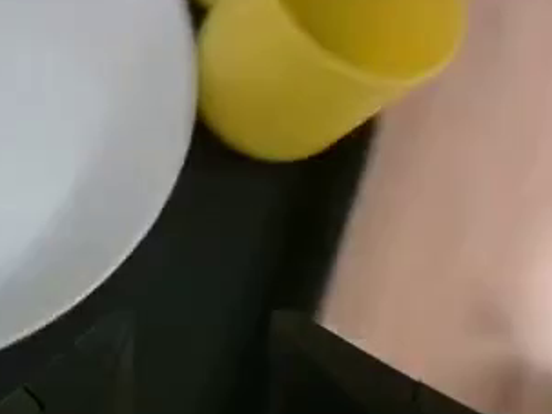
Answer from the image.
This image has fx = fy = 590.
point column 463, row 135 or point column 121, row 208 farther away ... point column 463, row 135
extra depth of point column 529, row 2 over point column 10, row 62 ... 16.9 centimeters
point column 186, row 44 distance from viewpoint ... 25.7 centimeters
depth reading for point column 137, row 119 ... 24.5 centimeters
camera-to-point column 296, row 119 distance ... 24.0 centimeters
straight-line distance point column 10, row 62 to point column 529, row 2 ... 32.5 centimeters
distance point column 186, row 44 to point column 121, row 208 ... 7.9 centimeters
spatial distance point column 296, row 119 to point column 137, row 119 ... 6.5 centimeters
